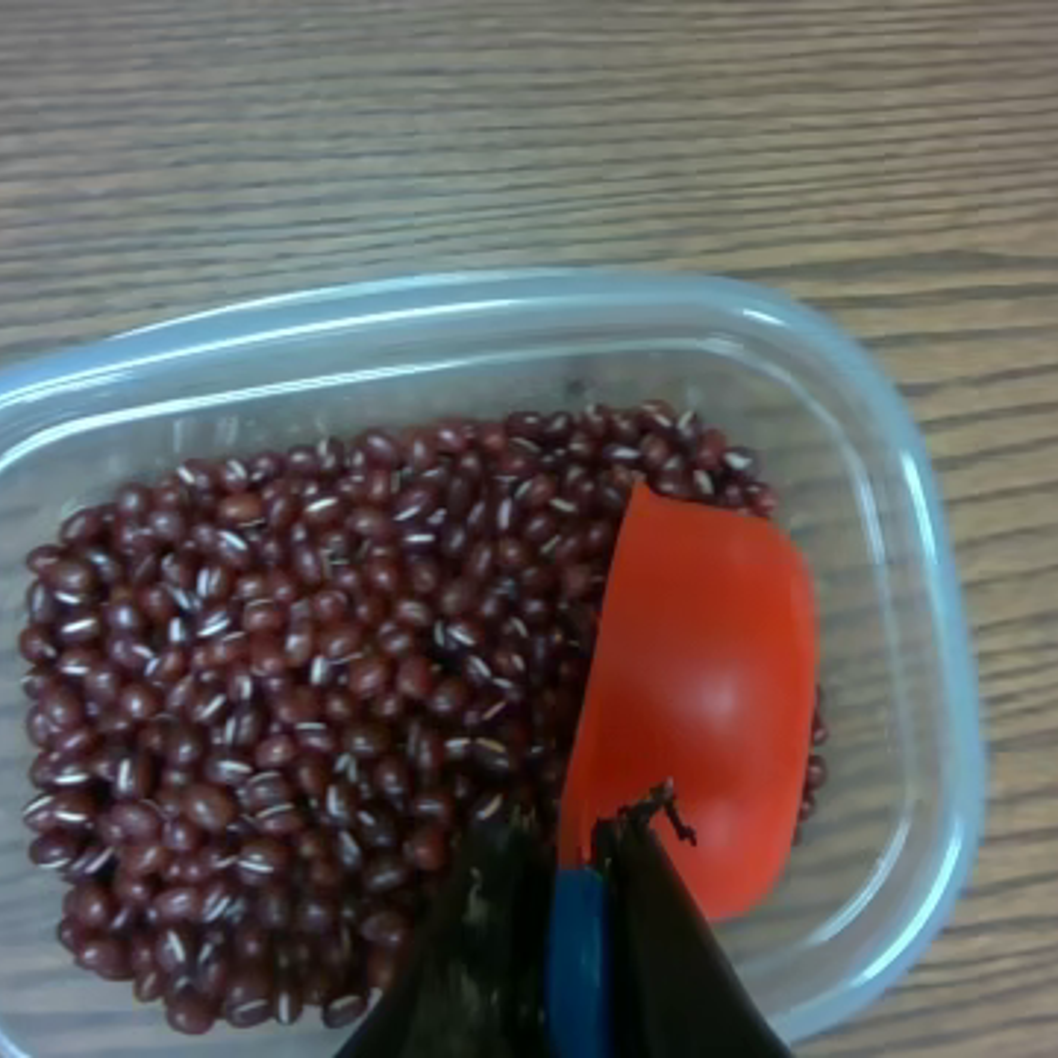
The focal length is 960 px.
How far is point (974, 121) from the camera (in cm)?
23.1
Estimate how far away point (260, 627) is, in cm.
14.7
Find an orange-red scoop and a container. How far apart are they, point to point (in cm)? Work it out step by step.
Orange-red scoop: at (703, 671), depth ~ 12.5 cm
Container: at (271, 371), depth ~ 13.5 cm
Difference across the image ~ 7.3 cm
Depth difference = 13.5 - 12.5 = 1.0 cm
Total distance = sqrt(difference across the image**2 + depth difference**2) = sqrt(7.3**2 + 1.0**2) = 7.4 cm
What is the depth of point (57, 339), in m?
0.195
